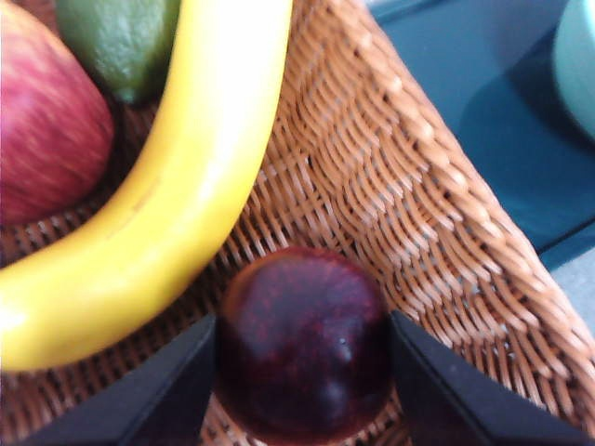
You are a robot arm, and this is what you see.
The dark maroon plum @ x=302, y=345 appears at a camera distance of 0.108 meters.
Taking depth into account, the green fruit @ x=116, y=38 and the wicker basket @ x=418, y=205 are 0.126 meters apart.
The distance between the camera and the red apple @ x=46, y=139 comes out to 0.131 meters.
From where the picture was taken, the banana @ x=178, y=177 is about 0.146 meters away.
